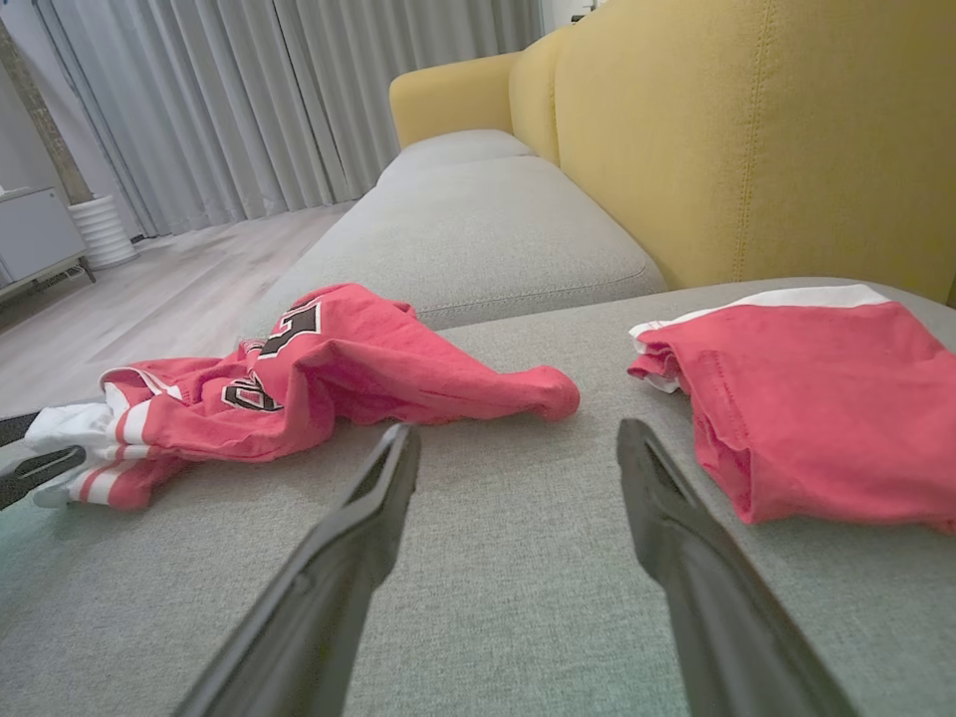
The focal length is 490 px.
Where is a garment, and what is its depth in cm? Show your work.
Location: (349, 361)
Endpoints: (27, 440), (459, 350)
Apparent span = √((459 − 27)² + (440 − 350)²) = 441 px
True span ≈ 22.7 cm
Depth = focal length × true span / apparent span = 490 × 22.7 / 441 = 25.2 cm
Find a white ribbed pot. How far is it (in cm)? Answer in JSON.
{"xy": [110, 250], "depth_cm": 268.3}
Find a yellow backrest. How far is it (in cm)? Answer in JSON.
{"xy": [778, 125], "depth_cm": 47.4}
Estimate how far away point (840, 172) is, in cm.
49.0
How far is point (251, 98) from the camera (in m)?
3.03
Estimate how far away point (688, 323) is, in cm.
26.4
